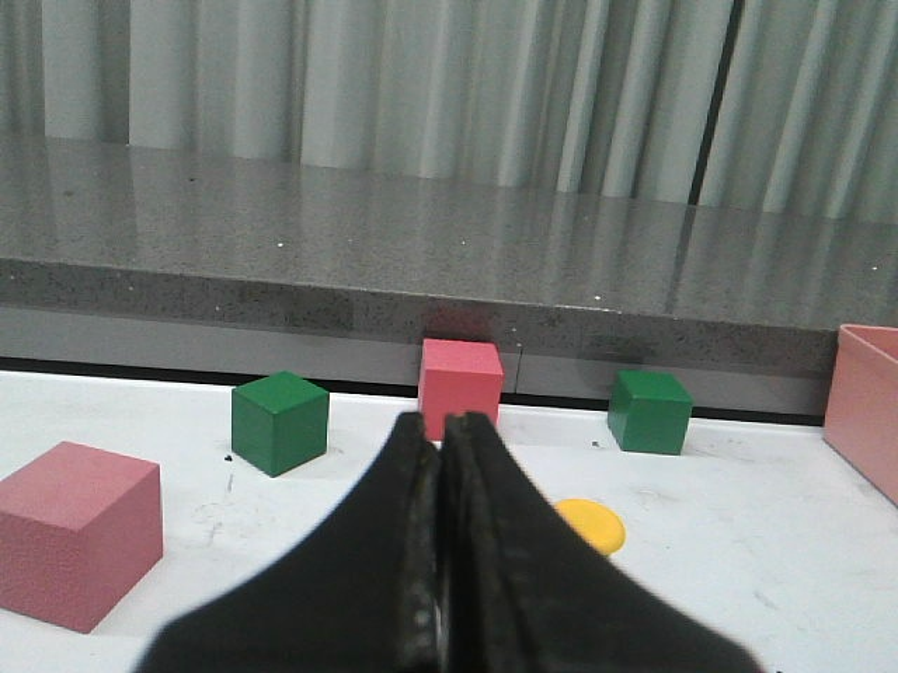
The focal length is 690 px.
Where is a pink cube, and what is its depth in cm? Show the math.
Location: (82, 508)
Edge pixels: (81, 445), (81, 631)
Apparent size = 631 - 445 = 186 px
Actual size ~ 9.2 cm
Distance = focal length * actual size / apparent size = 690 * 9.2 / 186 = 34.1 cm
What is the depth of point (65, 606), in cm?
32.0
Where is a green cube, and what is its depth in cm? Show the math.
Location: (278, 412)
Edge pixels: (280, 373), (280, 473)
Apparent size = 473 - 373 = 100 px
Actual size ~ 7.0 cm
Distance = focal length * actual size / apparent size = 690 * 7.0 / 100 = 48.3 cm
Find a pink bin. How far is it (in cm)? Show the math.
Location: (862, 410)
Edge pixels: (860, 325), (860, 471)
Apparent size = 471 - 325 = 146 px
Actual size ~ 11.9 cm
Distance = focal length * actual size / apparent size = 690 * 11.9 / 146 = 56.2 cm
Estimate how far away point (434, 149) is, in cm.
113.5
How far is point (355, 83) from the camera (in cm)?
109.6
